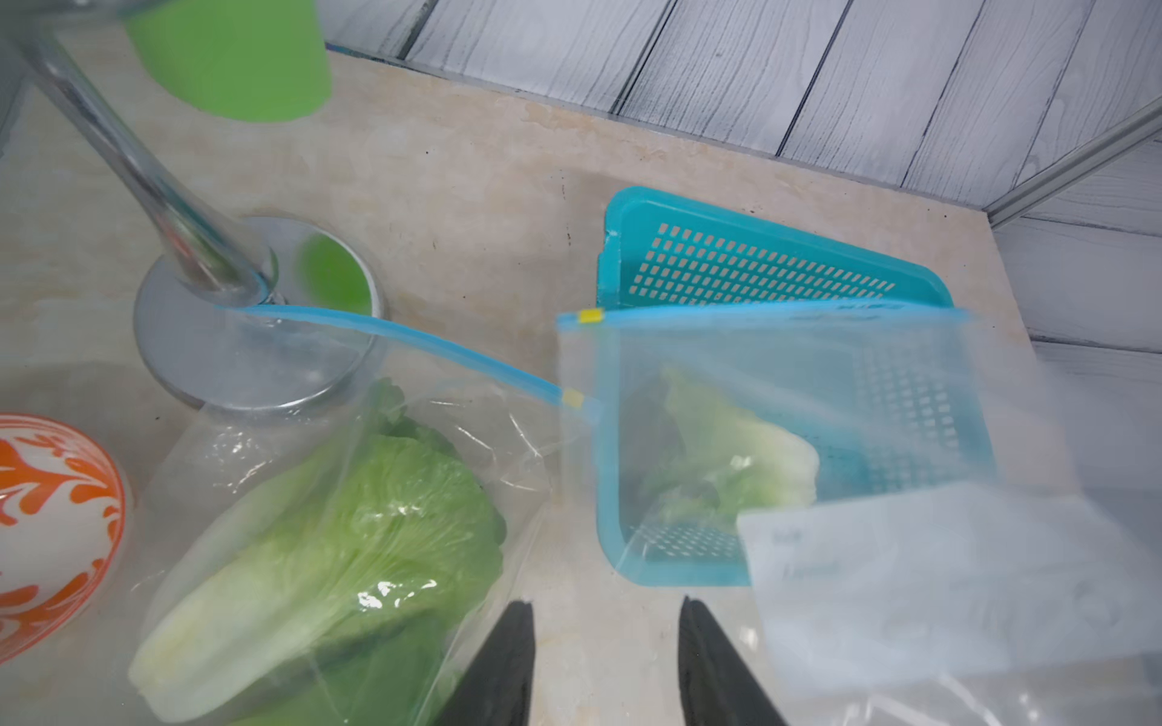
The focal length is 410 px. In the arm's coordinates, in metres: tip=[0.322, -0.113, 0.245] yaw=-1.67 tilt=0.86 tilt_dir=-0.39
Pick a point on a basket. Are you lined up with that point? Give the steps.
Basket: at (753, 270)
Going straight down, the gripper lands at: (497, 565)
Gap right in the image ≈ 0.194 m
Gap up in the image ≈ 0.223 m
Image right, in the arm's axes = (cos(yaw), sin(yaw)) = (cos(-1.67), sin(-1.67)) = (-0.099, -0.995)
Image up, in the arm's axes = (-sin(yaw), cos(yaw)) = (0.995, -0.099)
Move = gap right × image right + gap up × image up = 0.194 × (-0.099, -0.995) + 0.223 × (0.995, -0.099) = (0.203, -0.215) m
New position = tip + move = (0.322, -0.113) + (0.203, -0.215) = (0.525, -0.328) m
Length of the move = √(0.203² + (-0.215)²) = 0.296 m
Lined up (within 0.02 m)? 0.296 ≥ 0.02, so no
